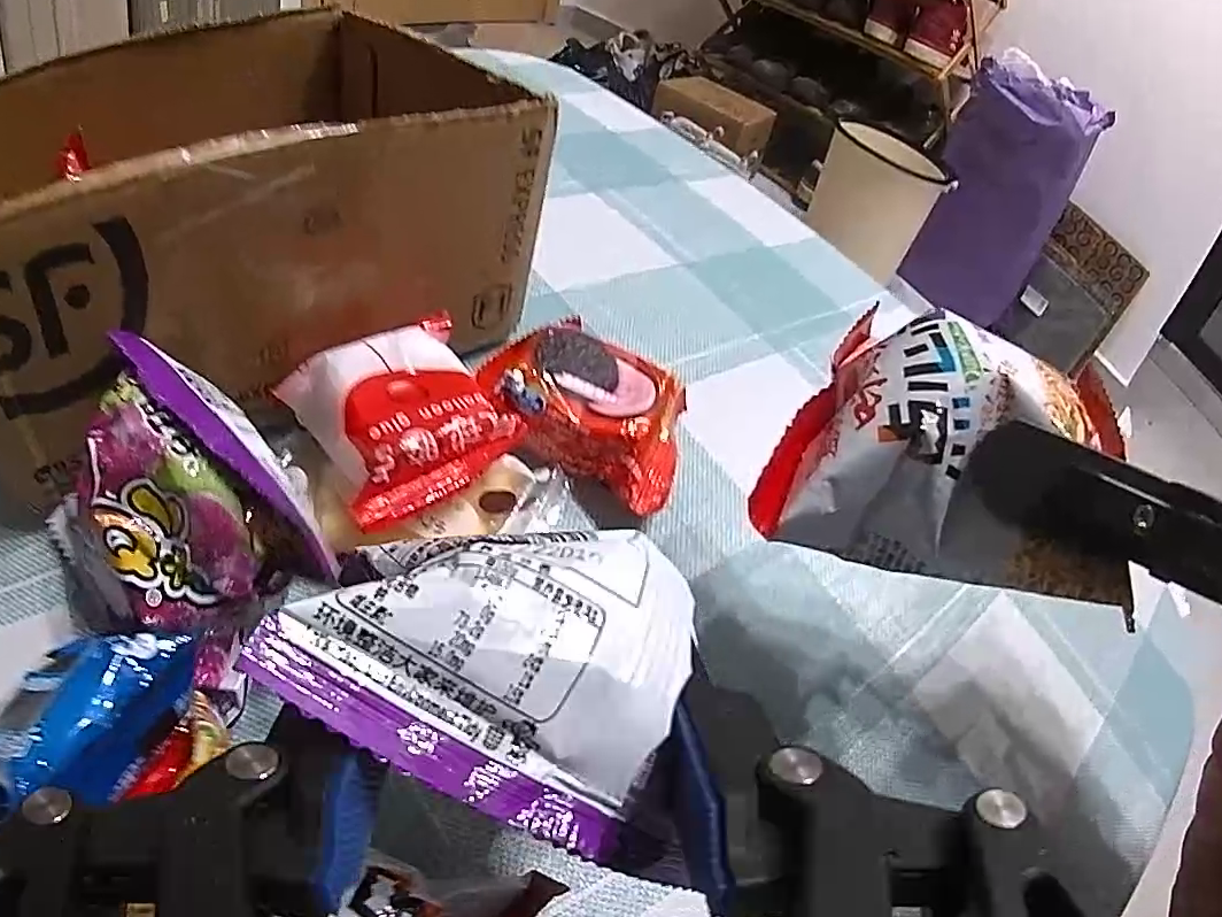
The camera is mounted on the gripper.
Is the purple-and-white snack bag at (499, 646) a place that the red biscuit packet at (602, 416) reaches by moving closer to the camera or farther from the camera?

closer

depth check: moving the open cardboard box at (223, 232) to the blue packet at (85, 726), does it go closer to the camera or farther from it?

closer

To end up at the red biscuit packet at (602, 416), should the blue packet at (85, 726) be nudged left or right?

right

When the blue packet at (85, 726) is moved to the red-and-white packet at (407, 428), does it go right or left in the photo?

right

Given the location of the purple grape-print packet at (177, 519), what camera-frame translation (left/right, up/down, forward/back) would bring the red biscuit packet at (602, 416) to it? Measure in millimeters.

left by 107 mm, then down by 28 mm, then back by 79 mm

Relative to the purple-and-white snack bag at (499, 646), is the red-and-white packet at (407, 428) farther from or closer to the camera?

farther

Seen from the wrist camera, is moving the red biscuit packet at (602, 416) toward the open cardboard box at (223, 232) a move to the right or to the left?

left

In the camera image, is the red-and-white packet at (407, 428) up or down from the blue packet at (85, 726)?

up

